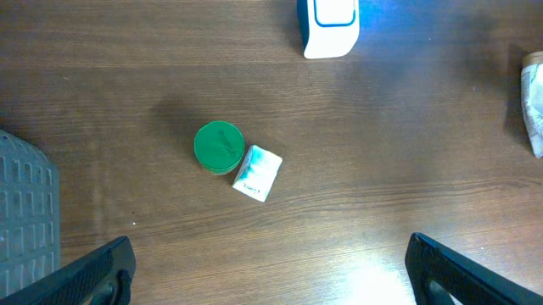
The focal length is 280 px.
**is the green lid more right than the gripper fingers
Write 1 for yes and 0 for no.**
0

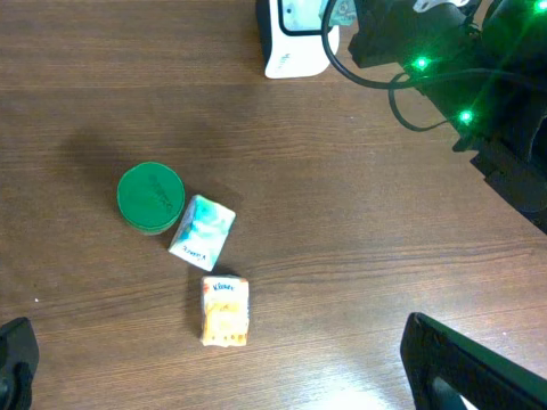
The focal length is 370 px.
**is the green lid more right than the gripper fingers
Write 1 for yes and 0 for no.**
0

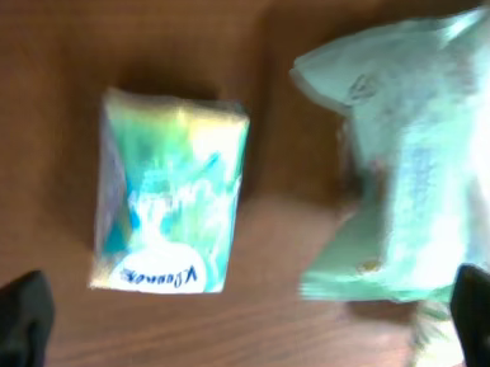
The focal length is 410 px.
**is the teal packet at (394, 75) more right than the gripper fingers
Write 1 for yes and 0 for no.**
1

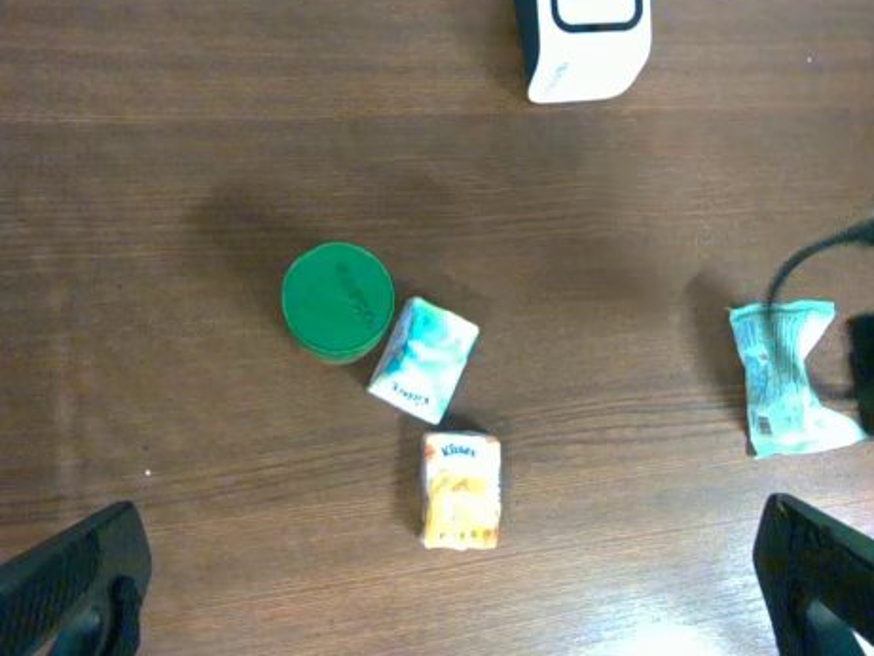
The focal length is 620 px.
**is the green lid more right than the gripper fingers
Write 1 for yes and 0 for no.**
0

